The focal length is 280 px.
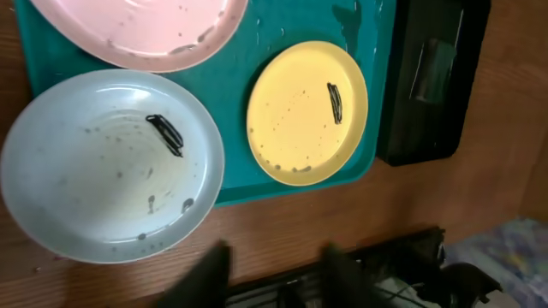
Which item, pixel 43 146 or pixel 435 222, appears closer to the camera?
pixel 43 146

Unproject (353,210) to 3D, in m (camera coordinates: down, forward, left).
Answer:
(0.095, 0.480, -0.135)

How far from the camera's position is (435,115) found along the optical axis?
1.660 ft

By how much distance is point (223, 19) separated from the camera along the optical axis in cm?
28.6

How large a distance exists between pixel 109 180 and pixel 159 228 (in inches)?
2.94

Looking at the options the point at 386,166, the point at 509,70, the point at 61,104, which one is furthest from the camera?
the point at 509,70

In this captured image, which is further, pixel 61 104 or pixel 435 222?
pixel 435 222

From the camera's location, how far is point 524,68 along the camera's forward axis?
621 mm

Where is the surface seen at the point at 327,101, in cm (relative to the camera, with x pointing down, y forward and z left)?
(-7.4, 38.6, -7.3)

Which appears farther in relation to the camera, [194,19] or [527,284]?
[527,284]

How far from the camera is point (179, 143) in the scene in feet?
0.99

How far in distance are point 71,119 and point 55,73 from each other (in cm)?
4.2

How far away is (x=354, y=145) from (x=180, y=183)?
0.817ft

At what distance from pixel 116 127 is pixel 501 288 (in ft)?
1.91

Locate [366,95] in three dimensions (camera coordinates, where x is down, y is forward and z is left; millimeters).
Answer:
(-86, 398, -130)

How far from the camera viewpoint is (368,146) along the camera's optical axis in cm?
44.1

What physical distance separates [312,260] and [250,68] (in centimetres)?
32.7

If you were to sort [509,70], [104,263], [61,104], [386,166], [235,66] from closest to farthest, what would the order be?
1. [61,104]
2. [104,263]
3. [235,66]
4. [386,166]
5. [509,70]

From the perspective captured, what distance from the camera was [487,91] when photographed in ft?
1.89

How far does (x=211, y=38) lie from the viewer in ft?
0.94

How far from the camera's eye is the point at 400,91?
446 mm

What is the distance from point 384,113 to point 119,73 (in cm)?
34.9

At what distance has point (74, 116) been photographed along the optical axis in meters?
0.24
